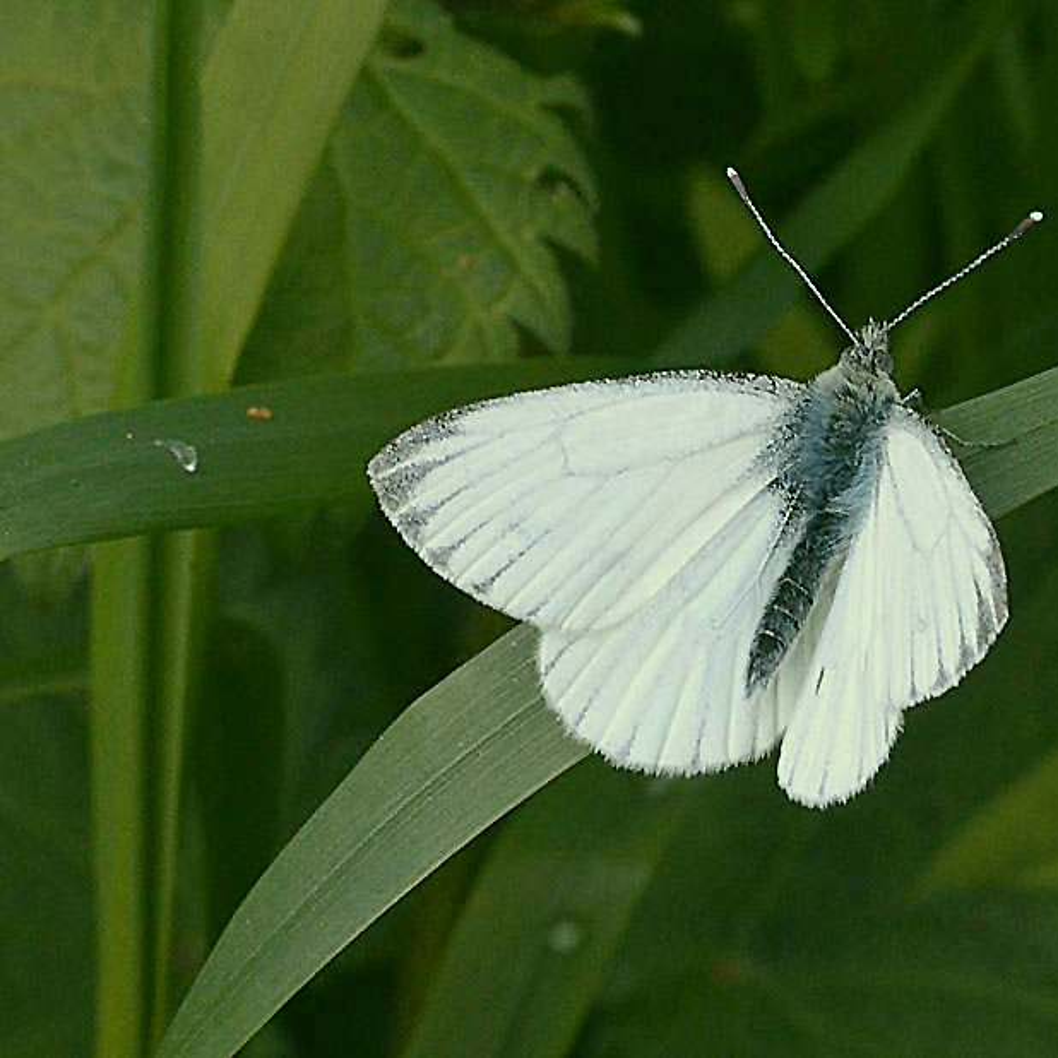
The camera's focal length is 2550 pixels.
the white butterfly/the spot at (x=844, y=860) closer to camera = The white butterfly.
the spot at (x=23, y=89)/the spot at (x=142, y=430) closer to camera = The spot at (x=142, y=430).
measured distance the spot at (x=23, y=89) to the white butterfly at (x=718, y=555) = 0.05 meters.
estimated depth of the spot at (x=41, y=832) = 0.17 meters.
